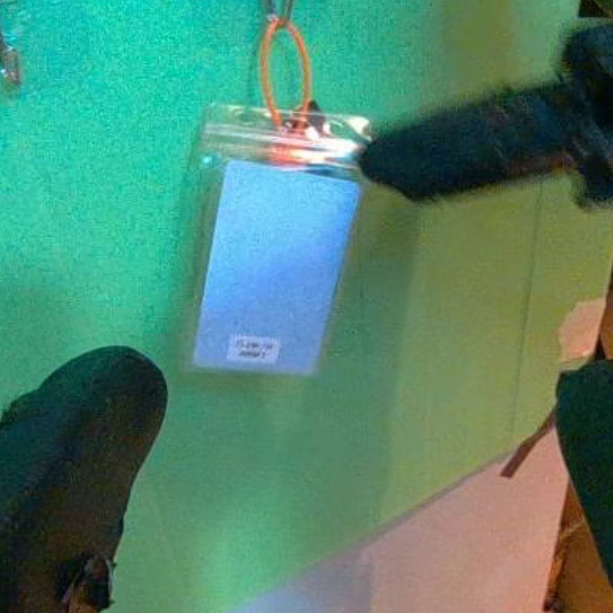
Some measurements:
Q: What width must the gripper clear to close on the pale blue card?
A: 0.053 metres
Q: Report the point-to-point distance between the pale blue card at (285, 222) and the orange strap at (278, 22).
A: 0.070 metres
